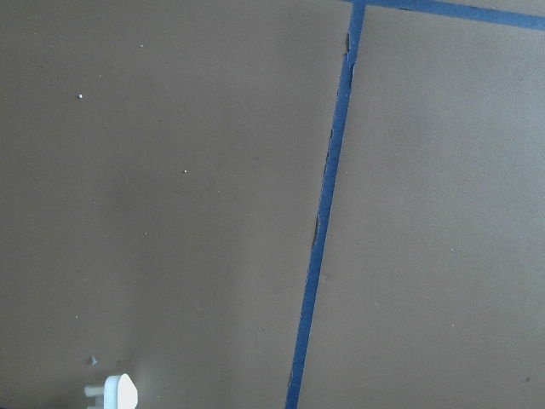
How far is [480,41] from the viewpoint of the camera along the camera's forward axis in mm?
309

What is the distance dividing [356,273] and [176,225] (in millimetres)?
156

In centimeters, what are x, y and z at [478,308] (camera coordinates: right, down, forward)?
(17.1, 8.7, 32.8)

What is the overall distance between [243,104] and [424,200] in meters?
0.17

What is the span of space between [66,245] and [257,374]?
0.20m

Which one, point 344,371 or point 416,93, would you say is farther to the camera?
point 344,371

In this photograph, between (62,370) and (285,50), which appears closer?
(285,50)

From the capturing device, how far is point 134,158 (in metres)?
0.33

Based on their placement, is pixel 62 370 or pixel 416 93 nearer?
pixel 416 93

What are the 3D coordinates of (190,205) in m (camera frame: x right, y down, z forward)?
(-0.070, 0.002, 0.330)

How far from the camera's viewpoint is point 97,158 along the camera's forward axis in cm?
32.9

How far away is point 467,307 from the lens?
12.92 inches

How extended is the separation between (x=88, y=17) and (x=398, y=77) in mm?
256

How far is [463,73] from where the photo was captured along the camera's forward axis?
312 mm

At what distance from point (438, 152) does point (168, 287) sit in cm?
25.1

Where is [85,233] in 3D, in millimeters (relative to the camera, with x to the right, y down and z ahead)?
(-160, 26, 335)

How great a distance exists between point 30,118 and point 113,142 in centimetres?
7.3

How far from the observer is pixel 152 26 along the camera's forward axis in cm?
31.8

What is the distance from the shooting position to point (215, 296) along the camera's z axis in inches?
13.22

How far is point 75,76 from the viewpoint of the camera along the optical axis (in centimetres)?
32.4

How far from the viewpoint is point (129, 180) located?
0.33m
